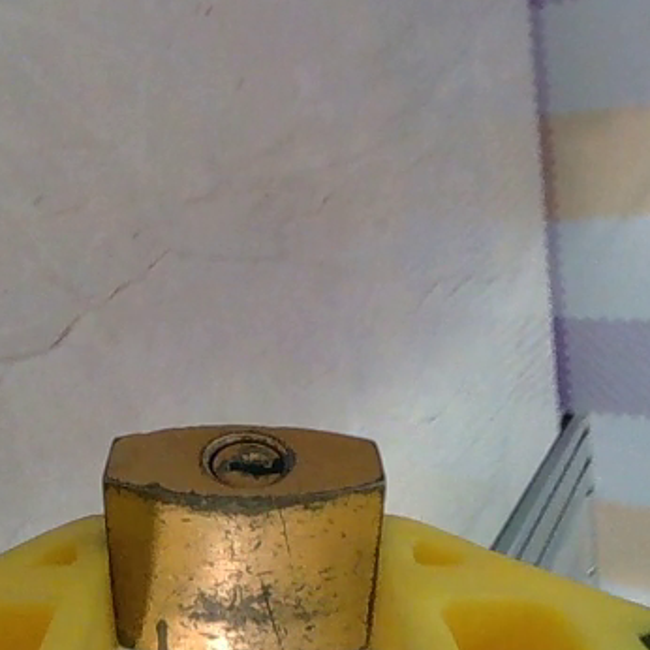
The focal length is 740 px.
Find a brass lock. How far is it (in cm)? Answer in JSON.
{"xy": [241, 528], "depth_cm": 7.3}
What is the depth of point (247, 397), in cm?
25.6
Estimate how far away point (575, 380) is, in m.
0.652
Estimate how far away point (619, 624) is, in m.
0.064
